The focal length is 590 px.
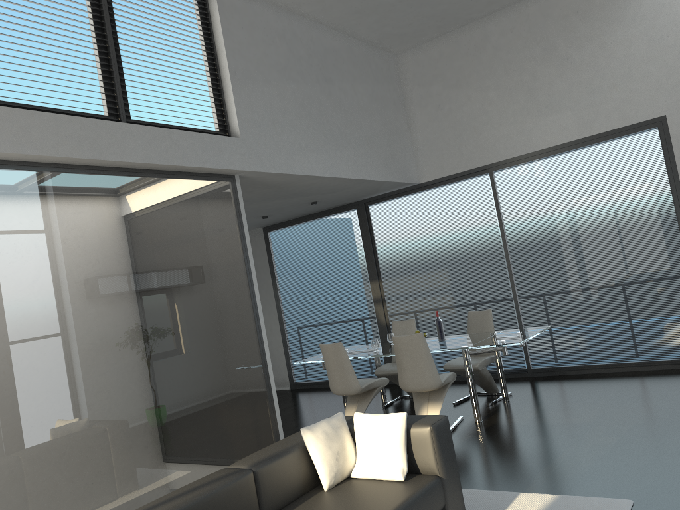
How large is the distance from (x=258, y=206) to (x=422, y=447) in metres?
4.69

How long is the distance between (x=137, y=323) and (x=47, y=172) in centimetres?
122

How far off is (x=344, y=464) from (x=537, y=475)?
149 centimetres

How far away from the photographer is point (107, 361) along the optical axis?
4095 mm

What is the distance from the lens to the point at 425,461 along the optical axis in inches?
132

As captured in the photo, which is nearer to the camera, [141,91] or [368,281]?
[141,91]

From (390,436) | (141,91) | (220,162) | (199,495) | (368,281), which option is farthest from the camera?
(368,281)

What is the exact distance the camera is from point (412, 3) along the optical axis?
6.62m

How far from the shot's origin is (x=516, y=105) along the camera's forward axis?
718cm

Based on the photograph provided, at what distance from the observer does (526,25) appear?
7056mm

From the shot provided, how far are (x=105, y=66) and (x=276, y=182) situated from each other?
2.09 m

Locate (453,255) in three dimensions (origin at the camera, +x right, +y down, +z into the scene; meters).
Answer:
(1.51, 0.00, 7.82)

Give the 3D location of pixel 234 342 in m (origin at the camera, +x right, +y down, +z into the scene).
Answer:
(-0.91, 0.75, 5.06)

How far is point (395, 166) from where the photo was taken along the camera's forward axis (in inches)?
297

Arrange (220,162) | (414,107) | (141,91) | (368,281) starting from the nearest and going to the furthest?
(141,91), (220,162), (414,107), (368,281)

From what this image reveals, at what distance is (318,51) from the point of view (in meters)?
6.60

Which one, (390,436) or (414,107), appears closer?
(390,436)

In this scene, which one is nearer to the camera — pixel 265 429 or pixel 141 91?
pixel 141 91

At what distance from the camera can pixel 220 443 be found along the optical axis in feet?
15.6

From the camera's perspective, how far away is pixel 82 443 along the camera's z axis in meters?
3.86

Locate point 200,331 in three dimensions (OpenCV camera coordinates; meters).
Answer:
(-1.14, 0.62, 4.79)

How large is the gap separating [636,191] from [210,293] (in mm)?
4723

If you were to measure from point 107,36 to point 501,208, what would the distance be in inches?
192
